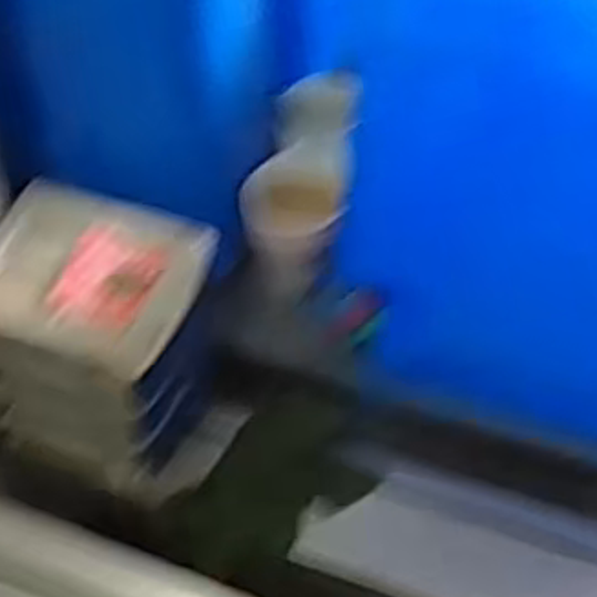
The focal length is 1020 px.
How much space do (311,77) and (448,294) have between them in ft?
0.865

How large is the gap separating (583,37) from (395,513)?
15.16 inches

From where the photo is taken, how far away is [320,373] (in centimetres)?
93.4

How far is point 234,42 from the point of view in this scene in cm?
82.8

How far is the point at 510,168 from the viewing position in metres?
0.717

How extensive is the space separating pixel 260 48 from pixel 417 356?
28.9cm

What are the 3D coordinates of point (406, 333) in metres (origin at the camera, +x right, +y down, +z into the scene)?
(0.084, 0.029, 0.842)

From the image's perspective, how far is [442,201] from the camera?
75.0 centimetres

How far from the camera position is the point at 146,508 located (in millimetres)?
830

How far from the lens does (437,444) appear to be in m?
0.914

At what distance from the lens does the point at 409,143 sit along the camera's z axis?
0.726 meters

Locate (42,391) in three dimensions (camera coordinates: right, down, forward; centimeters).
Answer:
(-20.5, 7.4, 80.1)

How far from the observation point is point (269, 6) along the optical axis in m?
0.879

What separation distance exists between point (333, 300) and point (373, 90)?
0.268 m

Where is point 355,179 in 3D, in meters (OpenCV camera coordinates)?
(0.039, -0.085, 0.771)

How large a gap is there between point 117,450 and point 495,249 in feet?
1.091

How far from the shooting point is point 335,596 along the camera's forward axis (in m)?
0.806
